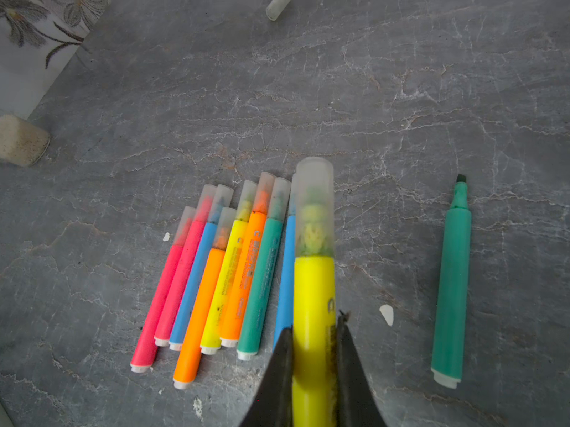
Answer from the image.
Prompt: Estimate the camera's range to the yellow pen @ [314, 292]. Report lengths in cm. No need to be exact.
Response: 9 cm.

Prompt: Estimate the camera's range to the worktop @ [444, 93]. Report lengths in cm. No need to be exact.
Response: 18 cm.

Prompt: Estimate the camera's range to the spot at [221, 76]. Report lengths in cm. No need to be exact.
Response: 31 cm.

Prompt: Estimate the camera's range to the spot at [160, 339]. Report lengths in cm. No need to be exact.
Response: 21 cm.

